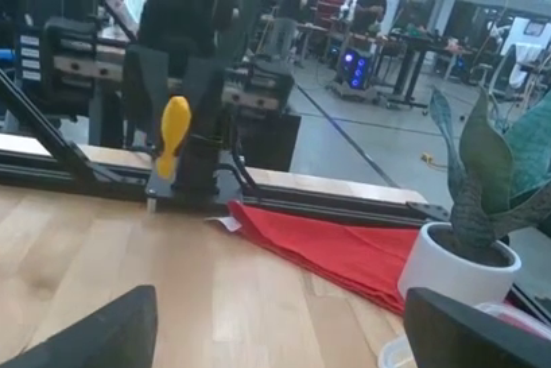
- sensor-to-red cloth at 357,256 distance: 528 mm
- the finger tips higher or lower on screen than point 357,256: lower
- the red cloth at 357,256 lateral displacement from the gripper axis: 142 mm to the right
